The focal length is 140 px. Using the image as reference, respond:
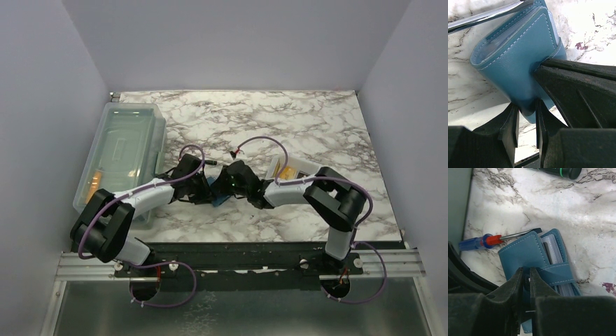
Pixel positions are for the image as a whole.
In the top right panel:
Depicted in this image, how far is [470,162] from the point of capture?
4.1cm

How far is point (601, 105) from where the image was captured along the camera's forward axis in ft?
0.323

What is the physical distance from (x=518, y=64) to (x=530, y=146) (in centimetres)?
17.7

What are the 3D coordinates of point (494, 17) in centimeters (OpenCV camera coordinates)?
(-2.6, -4.5, 9.4)

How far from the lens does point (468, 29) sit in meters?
0.100

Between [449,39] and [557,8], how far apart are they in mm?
96

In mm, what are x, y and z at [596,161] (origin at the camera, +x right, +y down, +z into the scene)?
(14, 16, 28)

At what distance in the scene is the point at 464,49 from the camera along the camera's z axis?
0.345ft

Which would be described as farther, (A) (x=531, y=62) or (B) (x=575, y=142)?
(A) (x=531, y=62)

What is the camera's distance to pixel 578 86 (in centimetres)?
10.5

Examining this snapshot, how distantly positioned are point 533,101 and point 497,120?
2.15 inches

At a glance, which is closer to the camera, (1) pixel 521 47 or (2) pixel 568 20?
(1) pixel 521 47

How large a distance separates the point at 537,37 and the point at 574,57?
0.273ft

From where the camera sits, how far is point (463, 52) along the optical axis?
106mm

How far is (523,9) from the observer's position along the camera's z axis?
10.3cm

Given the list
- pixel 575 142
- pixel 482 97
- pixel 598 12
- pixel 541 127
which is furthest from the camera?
pixel 598 12

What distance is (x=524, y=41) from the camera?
10.4cm
